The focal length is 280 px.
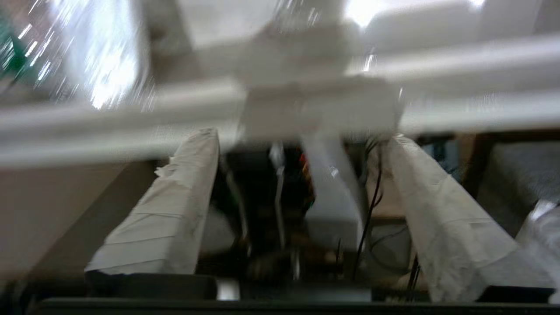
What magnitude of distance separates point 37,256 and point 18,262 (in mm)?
40

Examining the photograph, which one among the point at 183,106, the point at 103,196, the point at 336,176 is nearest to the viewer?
the point at 183,106

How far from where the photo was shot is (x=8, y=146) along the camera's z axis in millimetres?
281

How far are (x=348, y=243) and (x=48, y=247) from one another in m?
0.827

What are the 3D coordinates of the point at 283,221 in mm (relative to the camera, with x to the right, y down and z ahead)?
(8, 185, 818)

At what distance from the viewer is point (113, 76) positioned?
10.46 inches

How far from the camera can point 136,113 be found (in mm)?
266

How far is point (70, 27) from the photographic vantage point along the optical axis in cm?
26.8

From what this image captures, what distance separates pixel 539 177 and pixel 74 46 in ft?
2.745

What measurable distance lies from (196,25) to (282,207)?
0.563 m

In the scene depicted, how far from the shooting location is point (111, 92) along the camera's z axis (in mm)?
270

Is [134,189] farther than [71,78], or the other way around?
[134,189]

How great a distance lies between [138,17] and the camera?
0.261m

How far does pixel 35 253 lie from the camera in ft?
2.399

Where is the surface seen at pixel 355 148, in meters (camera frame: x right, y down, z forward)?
(0.178, -0.023, 0.677)

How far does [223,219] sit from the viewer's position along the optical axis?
0.879m

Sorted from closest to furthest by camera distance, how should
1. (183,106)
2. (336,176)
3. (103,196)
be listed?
(183,106), (336,176), (103,196)

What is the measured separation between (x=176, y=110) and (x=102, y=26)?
0.108 meters

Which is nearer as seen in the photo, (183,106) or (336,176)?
(183,106)

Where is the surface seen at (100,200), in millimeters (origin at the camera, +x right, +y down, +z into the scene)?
(-580, 135, 895)

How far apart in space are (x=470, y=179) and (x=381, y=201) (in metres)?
0.298

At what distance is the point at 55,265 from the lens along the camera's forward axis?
0.745 meters
